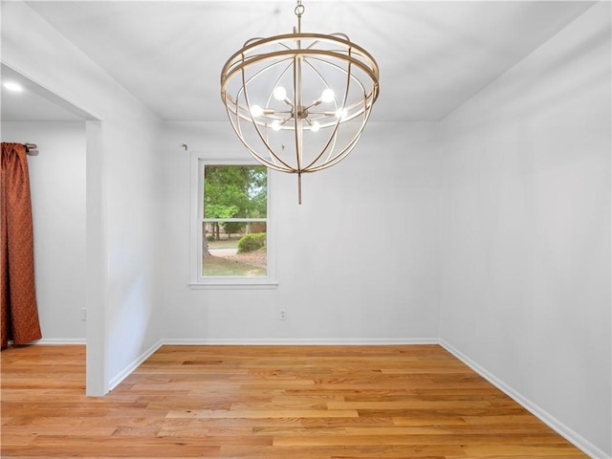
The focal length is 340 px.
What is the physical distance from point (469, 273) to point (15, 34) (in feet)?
12.3

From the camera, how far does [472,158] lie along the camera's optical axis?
3207 millimetres

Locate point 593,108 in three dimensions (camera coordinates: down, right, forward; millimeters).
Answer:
(-699, 1660, 1946)

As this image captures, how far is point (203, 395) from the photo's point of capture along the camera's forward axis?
2.63 metres

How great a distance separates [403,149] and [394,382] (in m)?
2.47

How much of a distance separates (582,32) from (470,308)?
7.48 ft

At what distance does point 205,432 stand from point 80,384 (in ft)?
4.59

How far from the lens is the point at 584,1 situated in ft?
6.17

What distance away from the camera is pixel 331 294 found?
152 inches

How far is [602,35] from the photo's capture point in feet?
6.17

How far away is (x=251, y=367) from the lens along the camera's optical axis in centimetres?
317

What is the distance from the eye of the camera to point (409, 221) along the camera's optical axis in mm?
3879

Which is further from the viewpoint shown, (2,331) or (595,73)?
(2,331)

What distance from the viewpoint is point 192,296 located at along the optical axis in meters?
3.83

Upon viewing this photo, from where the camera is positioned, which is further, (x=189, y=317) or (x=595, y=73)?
(x=189, y=317)

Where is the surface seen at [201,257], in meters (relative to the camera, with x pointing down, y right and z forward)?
(0.33, -1.21, 3.89)

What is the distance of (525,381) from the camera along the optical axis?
2.48 meters

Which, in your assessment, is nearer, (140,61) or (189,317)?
(140,61)

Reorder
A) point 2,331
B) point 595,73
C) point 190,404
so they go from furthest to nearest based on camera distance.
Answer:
point 2,331
point 190,404
point 595,73

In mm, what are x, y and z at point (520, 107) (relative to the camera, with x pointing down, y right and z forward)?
(-919, 1618, 2539)

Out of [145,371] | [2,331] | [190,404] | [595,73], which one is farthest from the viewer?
[2,331]

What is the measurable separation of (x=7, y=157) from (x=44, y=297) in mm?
1591

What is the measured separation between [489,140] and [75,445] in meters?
3.75
